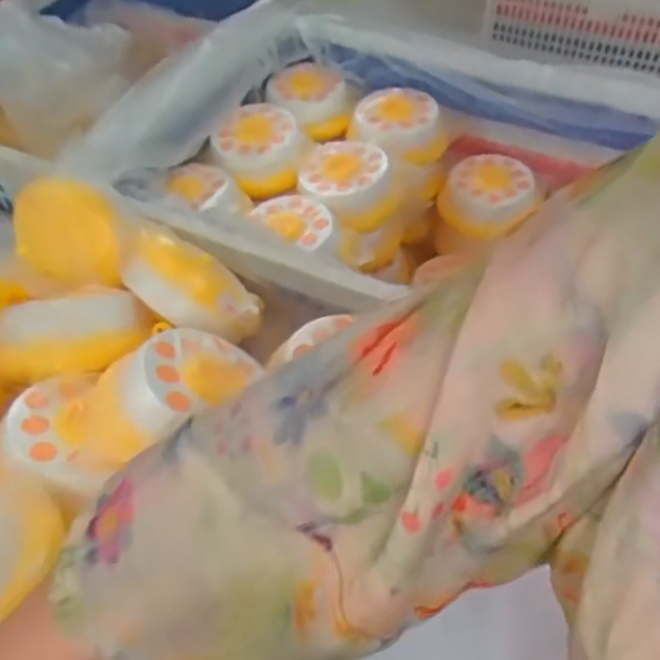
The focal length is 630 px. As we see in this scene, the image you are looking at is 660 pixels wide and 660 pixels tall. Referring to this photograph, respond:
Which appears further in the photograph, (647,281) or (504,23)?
(504,23)

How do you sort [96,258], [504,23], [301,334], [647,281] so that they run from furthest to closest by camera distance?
[504,23] → [96,258] → [301,334] → [647,281]

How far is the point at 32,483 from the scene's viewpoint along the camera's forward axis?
527 millimetres

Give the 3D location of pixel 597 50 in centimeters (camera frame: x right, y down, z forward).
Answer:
(104.4, -108.9, 244.4)

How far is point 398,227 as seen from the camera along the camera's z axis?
1044mm

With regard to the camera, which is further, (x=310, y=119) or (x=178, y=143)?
(x=310, y=119)

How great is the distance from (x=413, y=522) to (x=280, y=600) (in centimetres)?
10.8

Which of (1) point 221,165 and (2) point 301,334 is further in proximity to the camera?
(1) point 221,165

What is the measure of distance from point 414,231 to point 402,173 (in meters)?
0.116

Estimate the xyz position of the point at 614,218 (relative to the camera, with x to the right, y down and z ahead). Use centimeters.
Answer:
(9.5, -3.7, 20.9)

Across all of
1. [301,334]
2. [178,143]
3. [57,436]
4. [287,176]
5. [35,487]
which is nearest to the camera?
[35,487]

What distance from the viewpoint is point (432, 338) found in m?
0.267

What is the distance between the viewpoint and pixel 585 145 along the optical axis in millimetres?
1093

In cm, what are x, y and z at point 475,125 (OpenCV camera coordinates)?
(25.9, -36.3, 111.0)

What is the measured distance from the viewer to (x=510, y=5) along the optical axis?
244.5 cm

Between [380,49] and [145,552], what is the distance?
1.059m

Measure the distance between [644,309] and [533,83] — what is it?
100.0cm

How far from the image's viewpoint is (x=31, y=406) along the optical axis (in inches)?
23.40

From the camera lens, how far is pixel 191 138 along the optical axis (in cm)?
97.4

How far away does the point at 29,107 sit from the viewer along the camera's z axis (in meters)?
1.268

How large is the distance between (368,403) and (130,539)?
136 millimetres

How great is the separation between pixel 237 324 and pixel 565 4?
2336 mm

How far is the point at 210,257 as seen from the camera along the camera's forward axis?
2.395 feet
